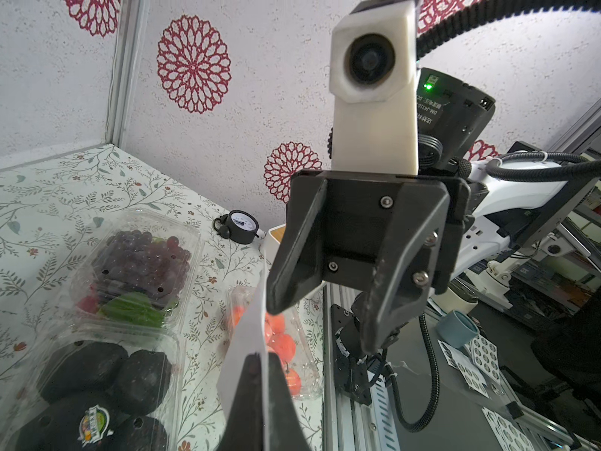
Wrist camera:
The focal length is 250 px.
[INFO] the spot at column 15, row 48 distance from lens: 379mm.
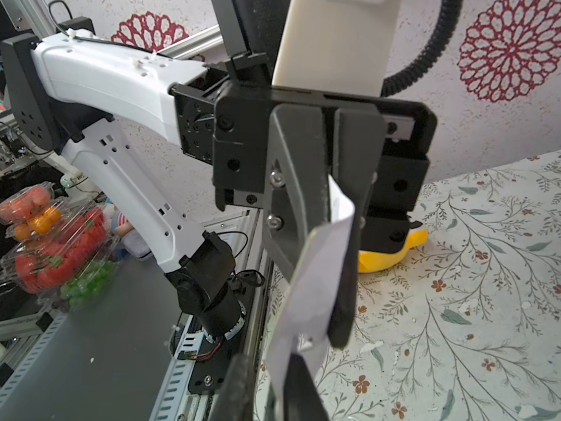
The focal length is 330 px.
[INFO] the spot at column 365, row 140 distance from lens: 115mm.
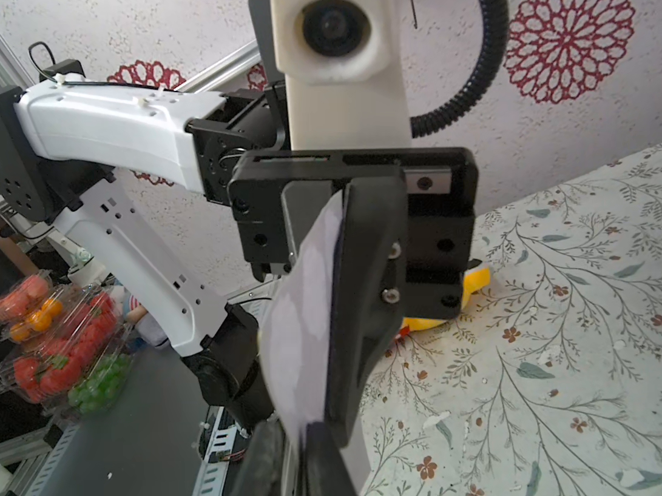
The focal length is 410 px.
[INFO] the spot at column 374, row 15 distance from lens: 103mm.
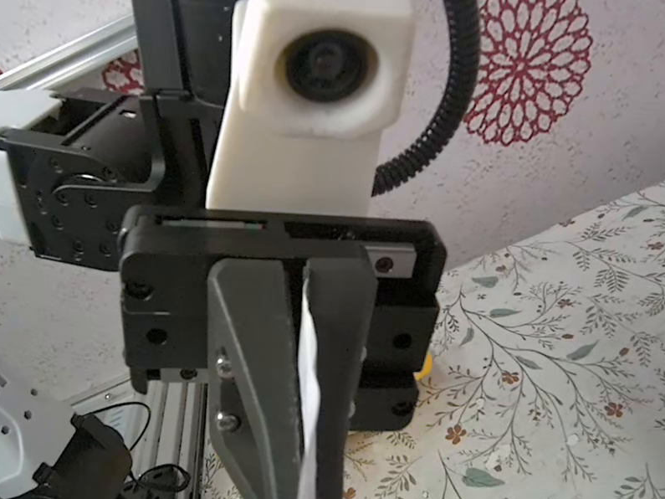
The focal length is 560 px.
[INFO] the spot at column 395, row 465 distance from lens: 485mm.
